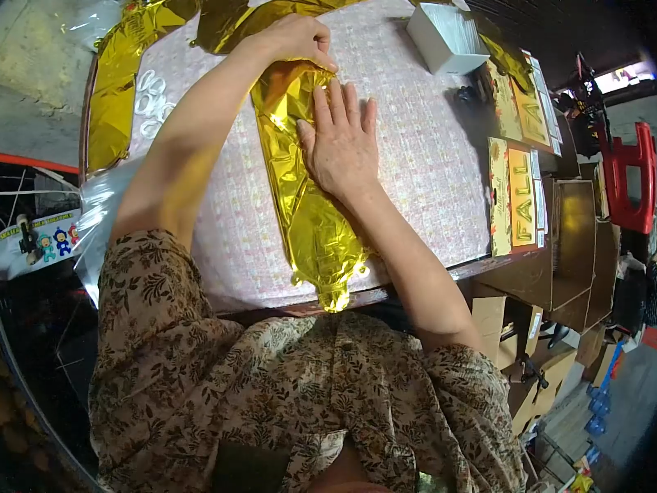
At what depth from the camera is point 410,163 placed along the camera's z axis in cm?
34.6

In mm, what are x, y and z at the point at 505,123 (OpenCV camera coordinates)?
(291, -194, 298)

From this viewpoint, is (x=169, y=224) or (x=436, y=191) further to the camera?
(x=436, y=191)

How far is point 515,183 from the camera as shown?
1.146ft

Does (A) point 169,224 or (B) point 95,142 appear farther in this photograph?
(B) point 95,142

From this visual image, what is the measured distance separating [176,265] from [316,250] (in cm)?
20.1

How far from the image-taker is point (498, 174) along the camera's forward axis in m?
0.342

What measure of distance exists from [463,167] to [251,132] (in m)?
0.330

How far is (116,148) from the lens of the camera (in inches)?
11.52

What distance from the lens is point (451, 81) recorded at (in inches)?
13.31

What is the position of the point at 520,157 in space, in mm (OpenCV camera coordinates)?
(355, -159, 341)

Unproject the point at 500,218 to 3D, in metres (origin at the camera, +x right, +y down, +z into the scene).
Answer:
(0.294, -0.047, 0.356)

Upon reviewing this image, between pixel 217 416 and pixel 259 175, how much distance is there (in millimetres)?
296

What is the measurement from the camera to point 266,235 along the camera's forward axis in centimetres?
33.7

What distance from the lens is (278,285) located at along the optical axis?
339 mm

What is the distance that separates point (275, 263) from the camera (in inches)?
13.49

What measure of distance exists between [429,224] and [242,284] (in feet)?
0.929

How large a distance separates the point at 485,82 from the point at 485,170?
166 millimetres

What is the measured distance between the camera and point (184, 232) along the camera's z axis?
0.666ft

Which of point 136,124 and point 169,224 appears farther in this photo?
point 136,124

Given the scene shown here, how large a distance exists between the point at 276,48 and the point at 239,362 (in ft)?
1.116
